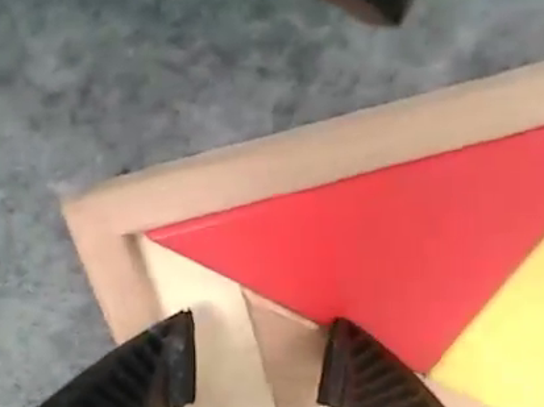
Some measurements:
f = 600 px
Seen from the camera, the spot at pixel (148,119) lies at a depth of 0.112 m.
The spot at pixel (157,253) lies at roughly 0.121 m from the camera.
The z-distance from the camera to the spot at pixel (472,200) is 0.122 m.
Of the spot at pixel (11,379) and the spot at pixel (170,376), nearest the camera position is the spot at pixel (170,376).
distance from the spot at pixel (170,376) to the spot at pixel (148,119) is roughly 0.048 m
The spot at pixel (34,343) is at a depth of 0.127 m.
